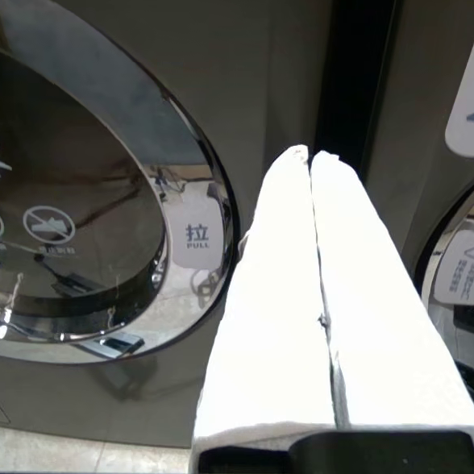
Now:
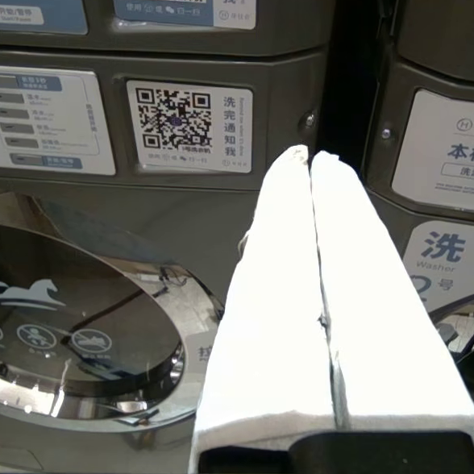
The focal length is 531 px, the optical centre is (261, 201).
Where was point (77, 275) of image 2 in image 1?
[22, 114]
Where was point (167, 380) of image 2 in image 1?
[146, 290]
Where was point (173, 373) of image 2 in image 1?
[154, 277]
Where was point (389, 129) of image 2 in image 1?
out of view
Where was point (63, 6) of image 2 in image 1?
out of view
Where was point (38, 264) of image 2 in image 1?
out of view
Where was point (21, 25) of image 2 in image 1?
out of view
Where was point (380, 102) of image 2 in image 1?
out of view
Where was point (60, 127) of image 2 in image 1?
out of view
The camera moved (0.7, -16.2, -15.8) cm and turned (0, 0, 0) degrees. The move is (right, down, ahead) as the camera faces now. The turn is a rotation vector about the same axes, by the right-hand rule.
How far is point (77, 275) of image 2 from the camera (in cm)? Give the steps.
In image 1: (22, 114)
Lens distortion: small
Corrected for the turn = (22, 114) rotated by (0, 0, 0) degrees = (22, 114)
Disparity in y = 114 - 275 = -161 px
Pixels from centre = 114 - 201 = -87 px
Depth = (focal length × move down - pixels from centre × move ahead) / disparity = (531 × (-16.2) - (-87) × (-15.8)) / (-161) = (-8602.2 - 1374.6) / (-161) = -9976.8 / (-161) = 62.0 cm
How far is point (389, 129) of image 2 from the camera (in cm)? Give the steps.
In image 1: out of view, so can't triangulate
Depth by eye ≈ 43.9 cm
